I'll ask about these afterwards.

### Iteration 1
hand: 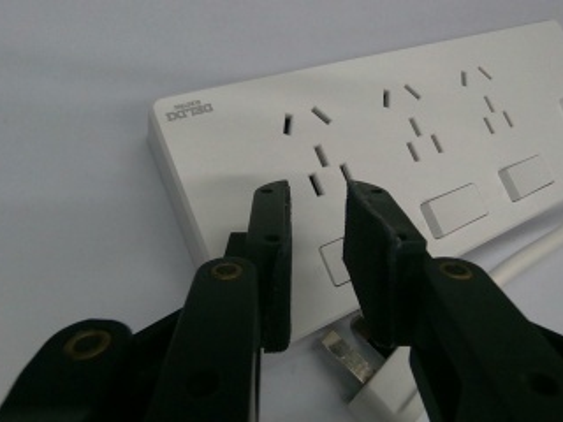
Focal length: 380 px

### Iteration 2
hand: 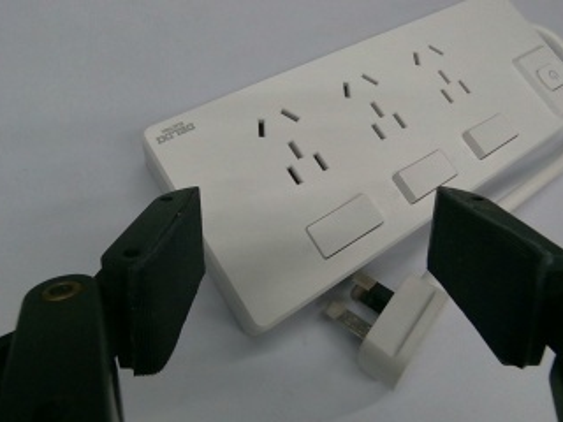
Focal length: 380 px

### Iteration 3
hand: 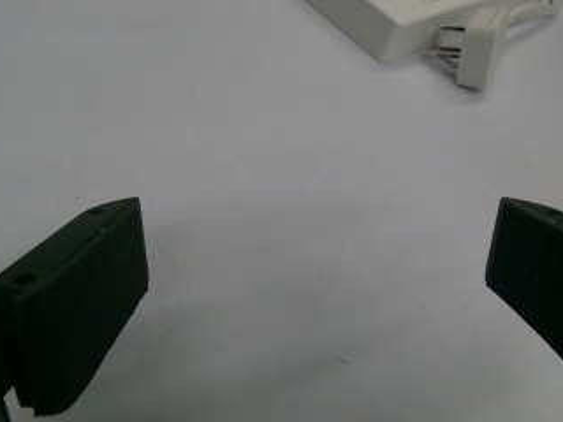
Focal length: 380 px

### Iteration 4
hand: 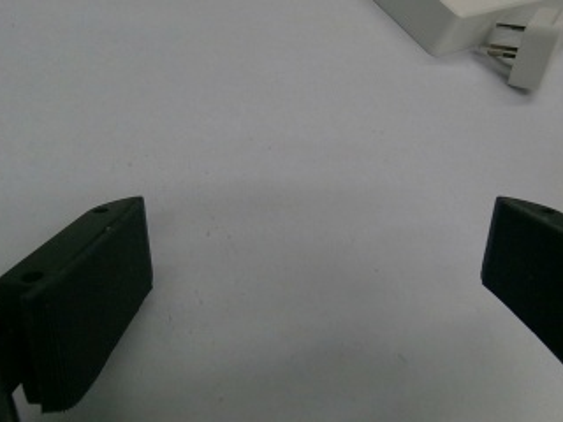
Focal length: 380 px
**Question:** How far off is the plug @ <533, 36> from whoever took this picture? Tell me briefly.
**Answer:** Depth: 18.5 cm.

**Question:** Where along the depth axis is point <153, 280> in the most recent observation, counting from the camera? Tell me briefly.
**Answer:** Close to 10.9 cm.

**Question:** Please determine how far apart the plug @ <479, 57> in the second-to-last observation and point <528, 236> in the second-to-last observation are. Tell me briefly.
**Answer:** Somewhere around 15.1 cm.

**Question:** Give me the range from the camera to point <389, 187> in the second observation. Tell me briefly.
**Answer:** Roughly 15.2 cm from the viewpoint.

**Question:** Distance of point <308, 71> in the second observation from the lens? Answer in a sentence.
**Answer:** That's 16.4 cm.

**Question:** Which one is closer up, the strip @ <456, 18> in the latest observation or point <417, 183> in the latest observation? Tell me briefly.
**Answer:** Looks like point <417, 183> in the latest observation.

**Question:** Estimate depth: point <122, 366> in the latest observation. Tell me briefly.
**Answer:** 9.6 cm or so.

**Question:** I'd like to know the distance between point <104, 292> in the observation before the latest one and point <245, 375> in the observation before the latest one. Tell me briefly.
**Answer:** 5.3 cm

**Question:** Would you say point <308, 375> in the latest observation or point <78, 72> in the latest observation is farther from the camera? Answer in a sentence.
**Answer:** It would be point <78, 72> in the latest observation.

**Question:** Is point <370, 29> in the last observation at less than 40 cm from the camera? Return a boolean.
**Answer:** True

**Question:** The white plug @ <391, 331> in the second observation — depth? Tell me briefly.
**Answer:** Somewhere near 12.5 cm.

